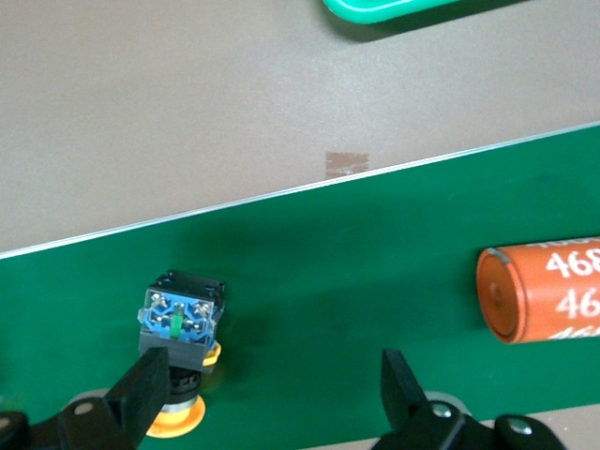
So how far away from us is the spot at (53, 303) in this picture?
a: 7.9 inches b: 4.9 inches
a: 7.9 inches
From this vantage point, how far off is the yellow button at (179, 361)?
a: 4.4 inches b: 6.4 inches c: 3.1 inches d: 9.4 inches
b: 6.4 inches
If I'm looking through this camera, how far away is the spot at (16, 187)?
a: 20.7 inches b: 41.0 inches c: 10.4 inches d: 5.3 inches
c: 10.4 inches
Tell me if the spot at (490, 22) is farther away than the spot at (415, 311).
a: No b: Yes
b: Yes
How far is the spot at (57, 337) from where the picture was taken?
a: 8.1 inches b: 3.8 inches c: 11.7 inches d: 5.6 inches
a: 8.1 inches
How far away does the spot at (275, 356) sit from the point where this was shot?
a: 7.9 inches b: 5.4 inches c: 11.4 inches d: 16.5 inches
a: 7.9 inches
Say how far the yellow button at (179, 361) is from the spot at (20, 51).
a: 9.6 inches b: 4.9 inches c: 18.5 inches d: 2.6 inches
a: 9.6 inches
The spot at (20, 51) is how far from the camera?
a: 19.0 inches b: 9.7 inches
b: 9.7 inches
